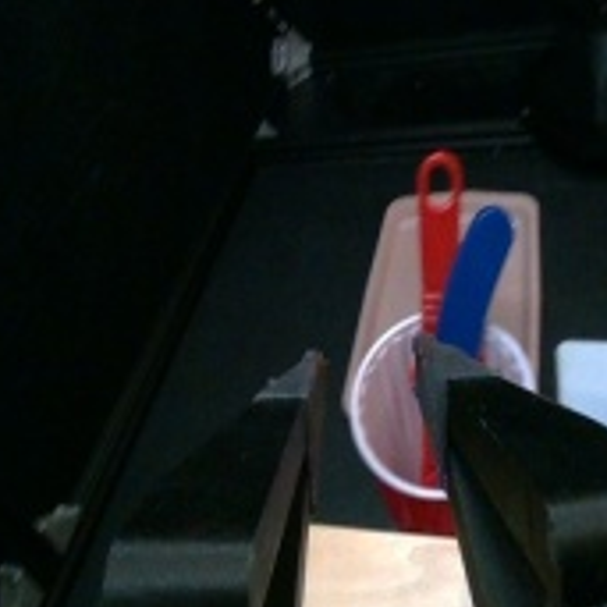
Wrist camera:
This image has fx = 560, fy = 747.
**Question:** What's the z-distance of the red cup seen at (392, 424) from the camera?
(A) 862 millimeters
(B) 210 millimeters
(C) 538 millimeters
(D) 336 millimeters
**Answer:** D

**Question:** Tell me the distance from the camera to the point at (598, 236).
(A) 998 millimeters
(B) 460 millimeters
**Answer:** B

**Question:** Please compute the straight-line distance between the red cup seen at (392, 424) and the point at (179, 392).
(A) 228 millimeters
(B) 398 millimeters
**Answer:** A

